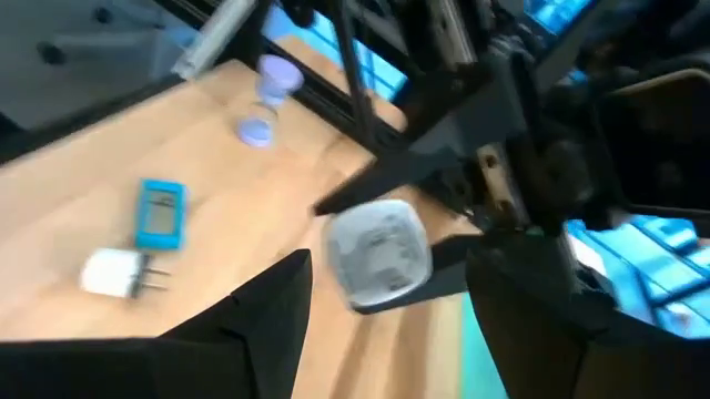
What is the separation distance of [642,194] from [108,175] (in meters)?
0.38

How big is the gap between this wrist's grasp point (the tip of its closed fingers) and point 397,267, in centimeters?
0.3

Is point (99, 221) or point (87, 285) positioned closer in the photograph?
point (87, 285)

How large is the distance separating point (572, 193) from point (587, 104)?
34 millimetres

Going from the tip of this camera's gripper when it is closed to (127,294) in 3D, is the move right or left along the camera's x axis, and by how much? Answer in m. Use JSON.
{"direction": "left", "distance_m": 0.178}

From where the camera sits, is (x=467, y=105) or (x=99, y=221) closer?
(x=467, y=105)

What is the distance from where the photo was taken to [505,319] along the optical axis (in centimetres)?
8.3

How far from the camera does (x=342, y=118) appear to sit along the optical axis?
0.55 m

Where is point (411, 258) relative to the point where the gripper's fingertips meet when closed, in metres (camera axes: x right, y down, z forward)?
(0.004, 0.000, 0.002)

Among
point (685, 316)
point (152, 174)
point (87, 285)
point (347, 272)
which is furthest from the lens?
point (685, 316)

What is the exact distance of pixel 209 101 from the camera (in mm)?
443

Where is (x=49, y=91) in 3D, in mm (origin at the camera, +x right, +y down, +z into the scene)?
(-1148, -400, 1303)

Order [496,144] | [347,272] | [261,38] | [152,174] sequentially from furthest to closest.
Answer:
[261,38], [152,174], [496,144], [347,272]

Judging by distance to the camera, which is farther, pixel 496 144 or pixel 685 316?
pixel 685 316

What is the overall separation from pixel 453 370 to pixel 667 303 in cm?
341.1

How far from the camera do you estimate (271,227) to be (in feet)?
1.22

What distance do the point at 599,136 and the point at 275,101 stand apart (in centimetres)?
33.1

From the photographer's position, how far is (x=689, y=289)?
2.87m

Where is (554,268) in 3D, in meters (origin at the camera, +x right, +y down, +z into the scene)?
(0.070, 0.025, 0.131)

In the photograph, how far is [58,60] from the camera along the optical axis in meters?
1.41

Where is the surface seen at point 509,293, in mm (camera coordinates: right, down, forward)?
(33, 21, 81)

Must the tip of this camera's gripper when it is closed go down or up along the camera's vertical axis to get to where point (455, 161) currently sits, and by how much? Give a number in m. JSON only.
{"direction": "up", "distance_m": 0.033}

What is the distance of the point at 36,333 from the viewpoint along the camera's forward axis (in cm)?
22.7

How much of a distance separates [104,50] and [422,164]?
193.0 centimetres

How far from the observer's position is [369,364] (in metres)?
0.33

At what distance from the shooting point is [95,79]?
1.44 meters

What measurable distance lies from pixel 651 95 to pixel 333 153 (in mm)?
417
